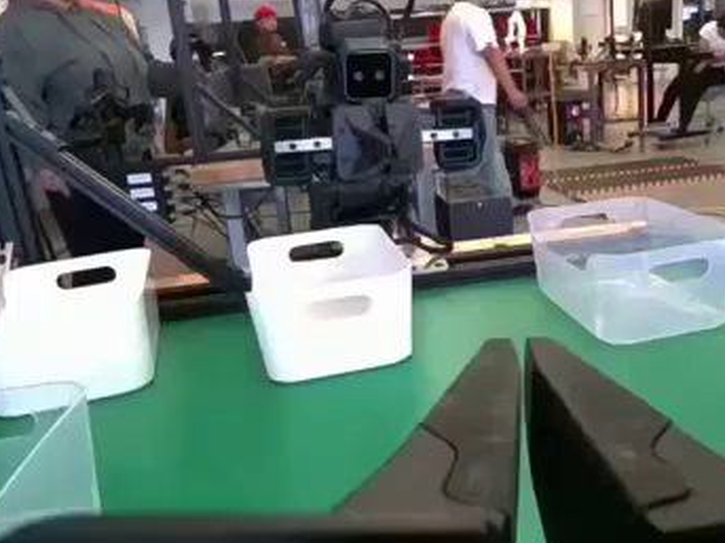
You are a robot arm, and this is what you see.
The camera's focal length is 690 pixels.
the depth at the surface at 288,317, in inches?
22.1 in

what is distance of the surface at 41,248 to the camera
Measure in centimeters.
71.3 cm

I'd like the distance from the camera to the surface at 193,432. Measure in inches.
20.1 in

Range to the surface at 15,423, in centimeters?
45.8 cm

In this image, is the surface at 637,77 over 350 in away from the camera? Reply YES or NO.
NO

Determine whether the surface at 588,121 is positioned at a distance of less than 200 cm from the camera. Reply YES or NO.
NO

